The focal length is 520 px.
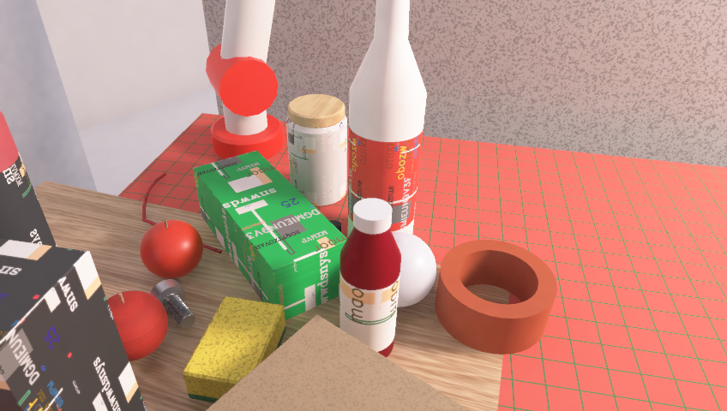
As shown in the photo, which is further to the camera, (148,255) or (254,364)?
(148,255)

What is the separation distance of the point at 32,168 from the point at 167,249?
0.514m

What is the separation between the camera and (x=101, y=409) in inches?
12.27

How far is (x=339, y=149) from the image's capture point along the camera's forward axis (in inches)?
24.74

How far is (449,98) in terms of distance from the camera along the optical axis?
0.883m

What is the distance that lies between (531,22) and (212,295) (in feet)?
2.007

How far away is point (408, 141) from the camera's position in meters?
0.507

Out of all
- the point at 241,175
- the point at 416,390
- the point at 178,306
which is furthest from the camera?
the point at 241,175

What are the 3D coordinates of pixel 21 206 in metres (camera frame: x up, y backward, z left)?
(-0.001, -0.465, 0.305)

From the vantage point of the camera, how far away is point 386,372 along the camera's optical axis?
15.39 inches

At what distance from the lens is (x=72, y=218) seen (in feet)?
2.084

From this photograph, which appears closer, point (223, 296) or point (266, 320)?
point (266, 320)

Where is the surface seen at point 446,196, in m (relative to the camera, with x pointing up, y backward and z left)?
(0.012, -0.697, -0.111)

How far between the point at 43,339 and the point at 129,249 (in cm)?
35.3

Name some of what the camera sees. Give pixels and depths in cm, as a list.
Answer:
- bolt (174, 301): 49.7 cm
- box (271, 232): 50.9 cm
- jar (318, 148): 61.4 cm
- bottle (370, 276): 40.9 cm

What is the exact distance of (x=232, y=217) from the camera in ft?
1.730

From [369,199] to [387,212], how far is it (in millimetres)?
22

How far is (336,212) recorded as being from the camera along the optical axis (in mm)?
660
